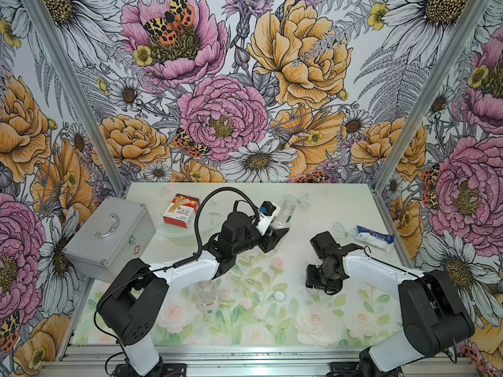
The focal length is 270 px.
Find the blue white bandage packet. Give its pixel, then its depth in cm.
(385, 241), 101.6 cm
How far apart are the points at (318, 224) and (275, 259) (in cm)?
25.6
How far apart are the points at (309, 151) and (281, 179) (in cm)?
18.4
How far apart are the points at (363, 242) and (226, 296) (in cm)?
55.5
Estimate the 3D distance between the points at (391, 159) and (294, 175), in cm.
40.5
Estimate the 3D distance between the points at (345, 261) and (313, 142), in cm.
60.6
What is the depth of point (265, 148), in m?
1.119
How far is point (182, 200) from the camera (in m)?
1.132
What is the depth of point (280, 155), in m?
1.148
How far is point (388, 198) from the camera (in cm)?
120.9
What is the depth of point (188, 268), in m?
0.572
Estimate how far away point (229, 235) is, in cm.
66.3
